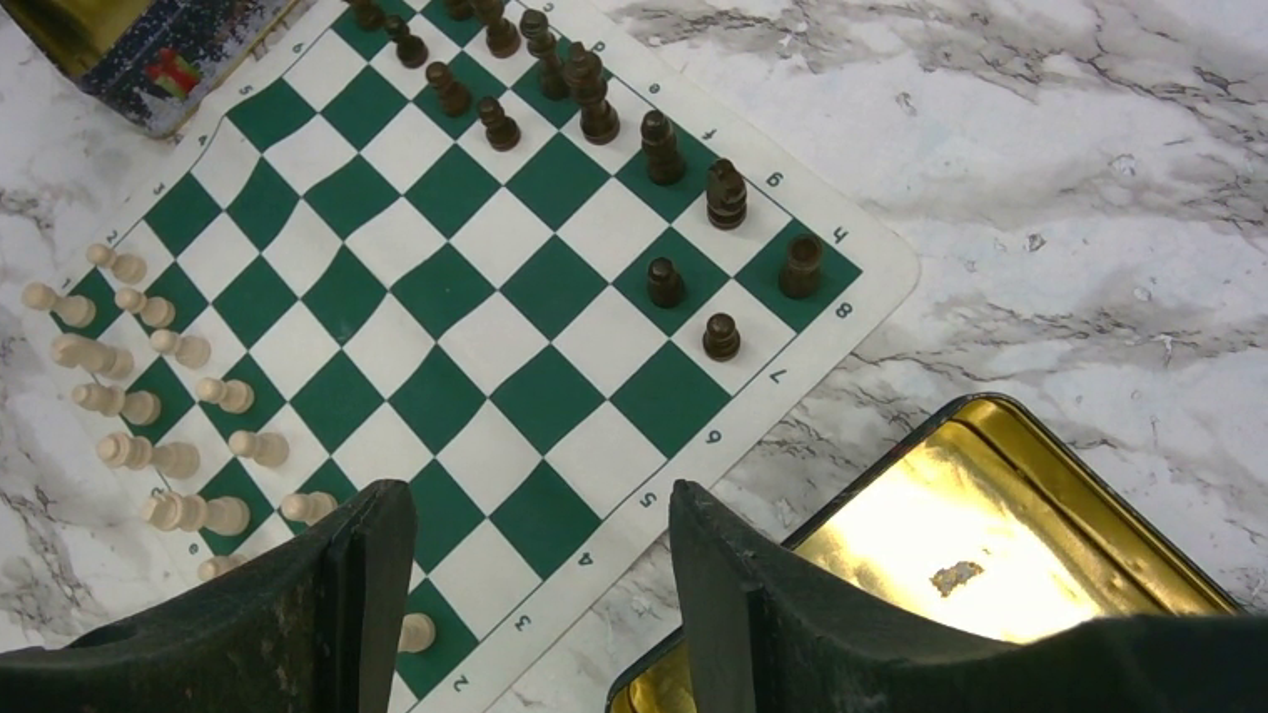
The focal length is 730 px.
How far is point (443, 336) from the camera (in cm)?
33.5
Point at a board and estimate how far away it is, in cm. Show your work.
Location: (400, 268)
Edge pixels: (180, 567), (681, 75)
Span in pixels = sqrt((681 - 180)^2 + (567 - 75)^2) = 702 px
Physical span: about 33.2 cm
Distance = focal length * physical span / span in pixels = 730 * 33.2 / 702 = 34.5 cm
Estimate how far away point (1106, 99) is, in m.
0.288
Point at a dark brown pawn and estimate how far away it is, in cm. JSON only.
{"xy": [453, 96], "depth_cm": 34.8}
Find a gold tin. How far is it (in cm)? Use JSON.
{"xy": [979, 530], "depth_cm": 26.5}
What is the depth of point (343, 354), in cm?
34.7
